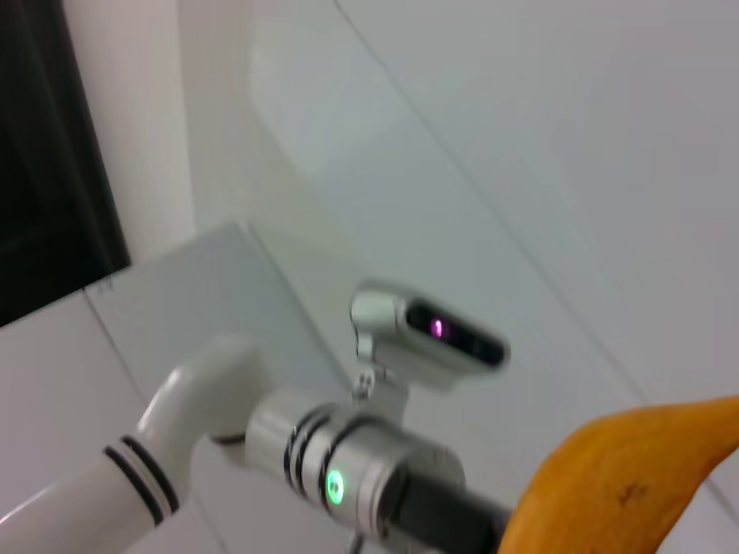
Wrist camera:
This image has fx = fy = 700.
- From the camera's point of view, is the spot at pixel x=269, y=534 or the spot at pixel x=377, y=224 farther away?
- the spot at pixel x=269, y=534
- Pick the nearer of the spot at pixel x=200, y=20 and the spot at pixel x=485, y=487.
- the spot at pixel x=485, y=487
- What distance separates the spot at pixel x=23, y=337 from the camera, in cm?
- 137.1 cm
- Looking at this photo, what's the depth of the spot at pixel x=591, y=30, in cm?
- 53.2 cm
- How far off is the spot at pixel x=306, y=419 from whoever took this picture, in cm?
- 38.1 cm
